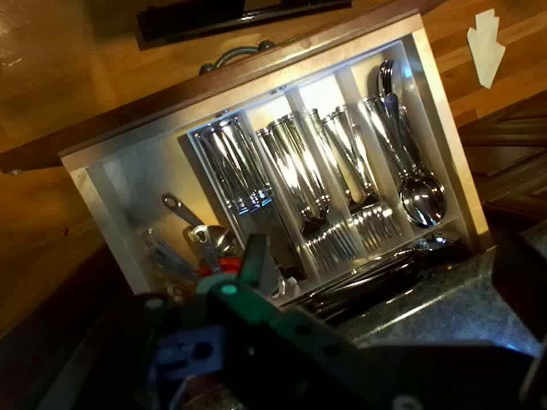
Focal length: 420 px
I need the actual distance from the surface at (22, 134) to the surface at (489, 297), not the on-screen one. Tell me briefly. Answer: ~124.7 centimetres
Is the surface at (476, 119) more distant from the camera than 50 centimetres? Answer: yes
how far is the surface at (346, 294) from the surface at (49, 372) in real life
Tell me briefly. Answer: About 35.7 centimetres, straight-line.
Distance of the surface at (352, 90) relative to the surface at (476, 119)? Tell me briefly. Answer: Roughly 96.3 centimetres in a straight line.
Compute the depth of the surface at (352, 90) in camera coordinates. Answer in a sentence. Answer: It's 53.5 centimetres away.
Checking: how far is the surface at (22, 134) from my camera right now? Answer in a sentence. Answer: It's about 121.6 centimetres away.
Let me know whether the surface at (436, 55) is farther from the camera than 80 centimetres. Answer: yes
